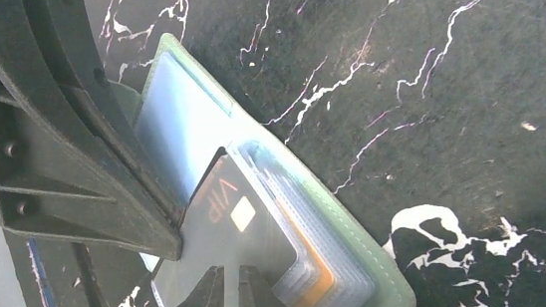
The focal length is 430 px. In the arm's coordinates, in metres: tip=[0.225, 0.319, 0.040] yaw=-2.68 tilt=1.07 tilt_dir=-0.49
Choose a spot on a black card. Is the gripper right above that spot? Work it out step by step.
Black card: at (234, 236)
Where the gripper would land: (284, 263)
Offset right in the picture ≈ -0.005 m
Offset up in the picture ≈ 0.012 m
Picture right, in the arm's axes = (cos(yaw), sin(yaw)) = (cos(-2.68), sin(-2.68)) = (-0.895, -0.445)
Picture up, in the arm's axes = (-sin(yaw), cos(yaw)) = (0.445, -0.895)
Move = offset right × picture right + offset up × picture up = -0.005 × (-0.895, -0.445) + 0.012 × (0.445, -0.895) = (0.010, -0.009) m
New position = tip + move = (0.225, 0.319) + (0.010, -0.009) = (0.235, 0.310) m
Distance to move = √(0.010² + (-0.009)²) = 0.013 m
Lined up (within 0.02 m)? 0.013 < 0.02, so yes
